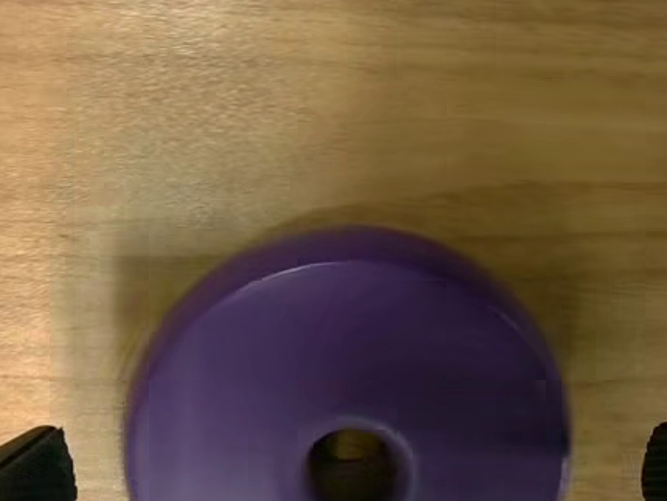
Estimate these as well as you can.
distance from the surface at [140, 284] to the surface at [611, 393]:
4 inches
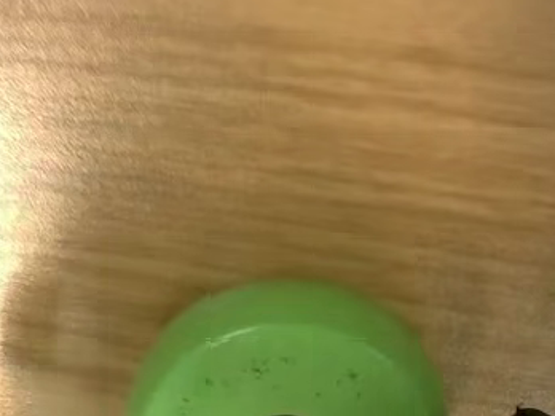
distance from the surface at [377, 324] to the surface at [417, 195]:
1 inch
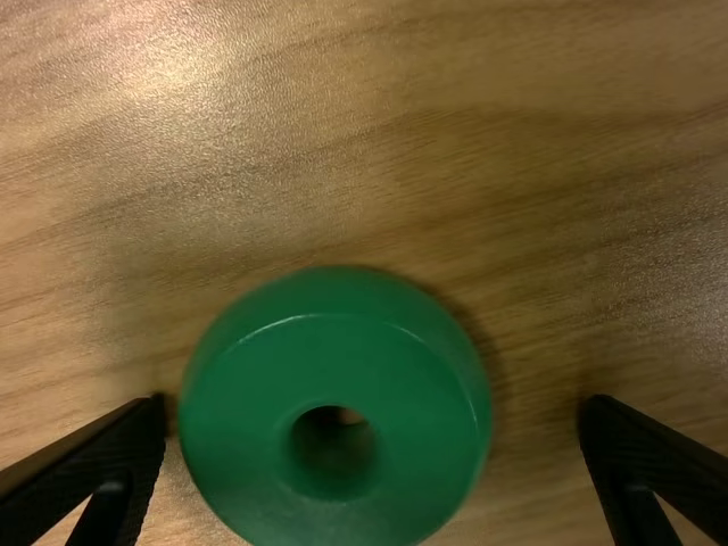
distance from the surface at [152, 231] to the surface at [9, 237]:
1 inch
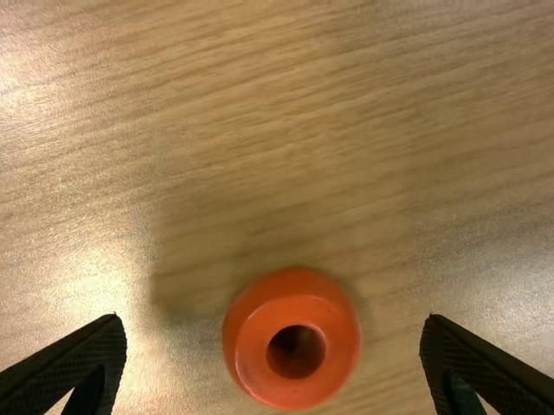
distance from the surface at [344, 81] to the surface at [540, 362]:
5 inches
